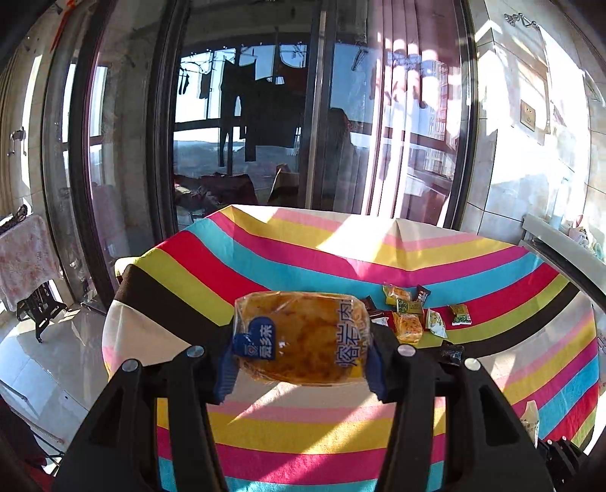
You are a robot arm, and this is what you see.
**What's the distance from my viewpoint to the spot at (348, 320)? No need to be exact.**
About 3 inches

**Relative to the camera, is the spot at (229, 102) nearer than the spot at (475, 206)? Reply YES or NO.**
NO

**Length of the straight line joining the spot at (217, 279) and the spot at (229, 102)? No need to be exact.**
About 68 inches

